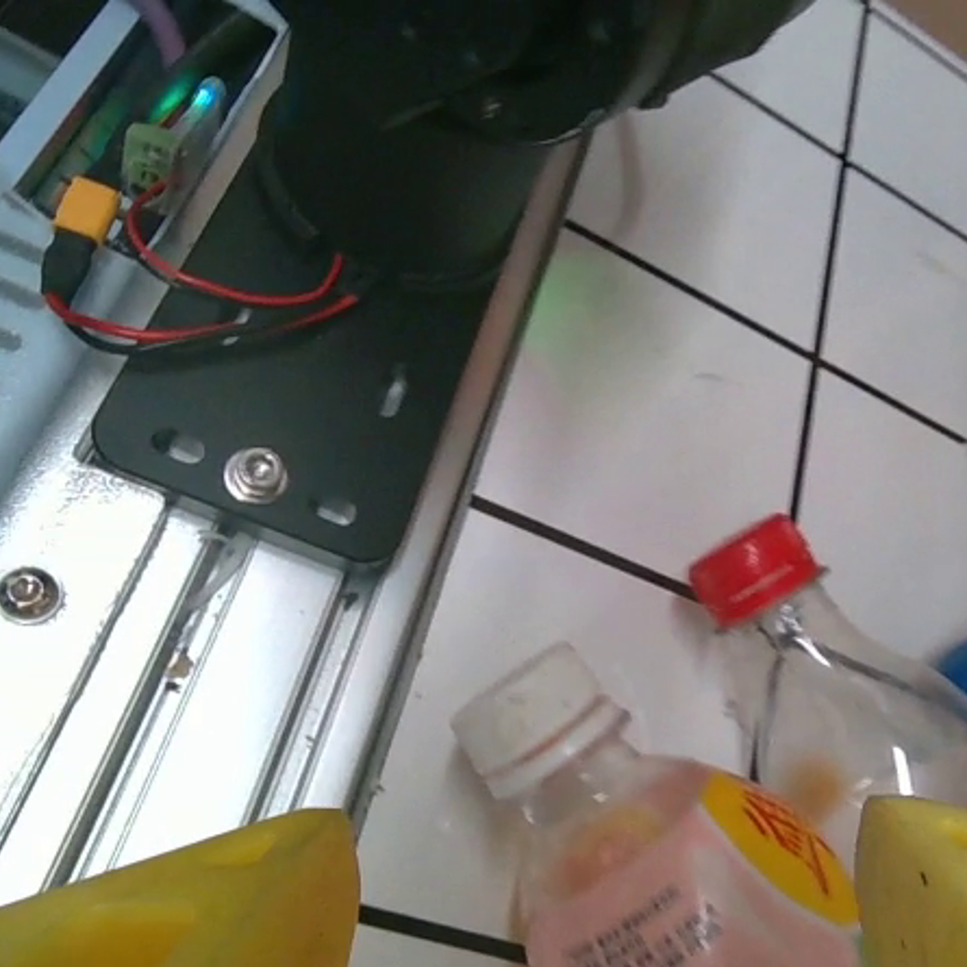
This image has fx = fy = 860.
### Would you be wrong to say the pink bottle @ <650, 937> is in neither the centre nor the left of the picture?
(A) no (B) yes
(A) no

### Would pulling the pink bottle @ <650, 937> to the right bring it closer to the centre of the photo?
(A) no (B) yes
(A) no

